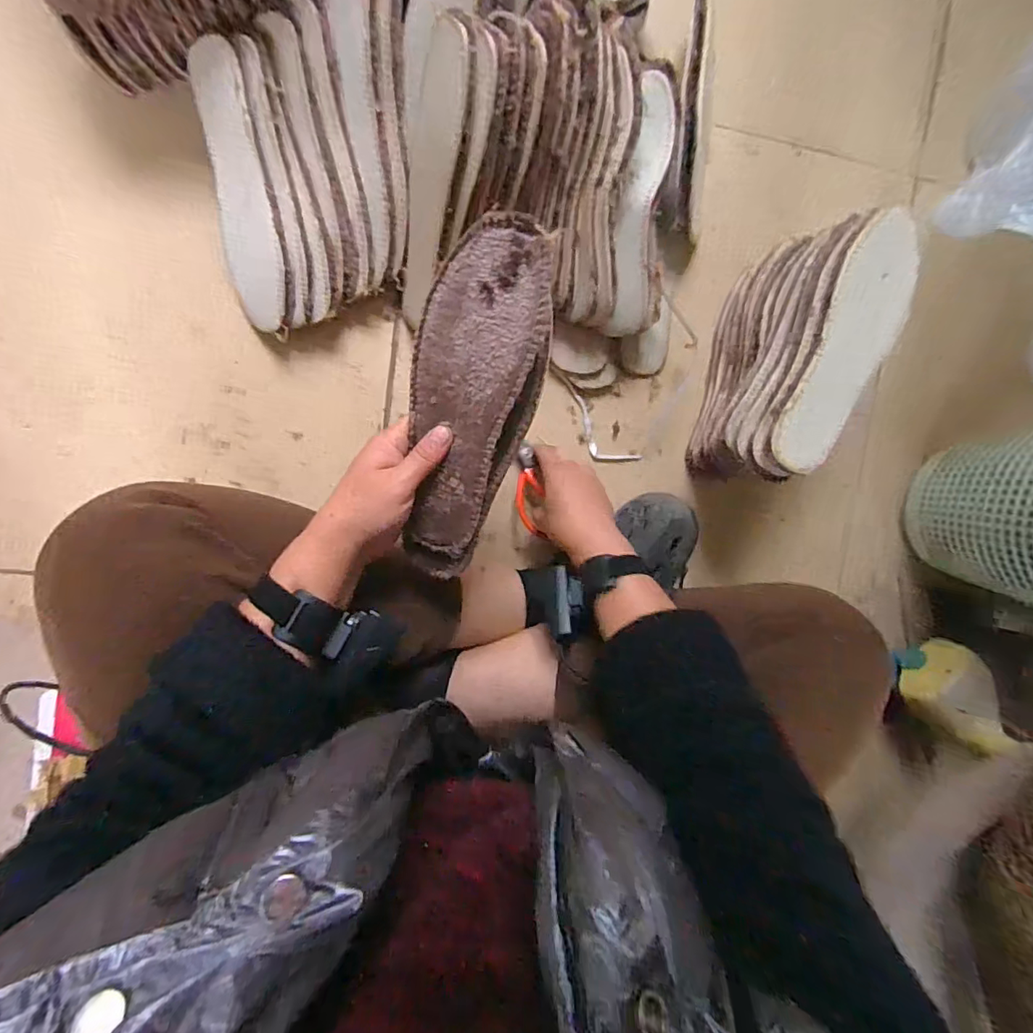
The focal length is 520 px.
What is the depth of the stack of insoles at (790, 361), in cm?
54.4
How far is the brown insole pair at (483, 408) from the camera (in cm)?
38.7
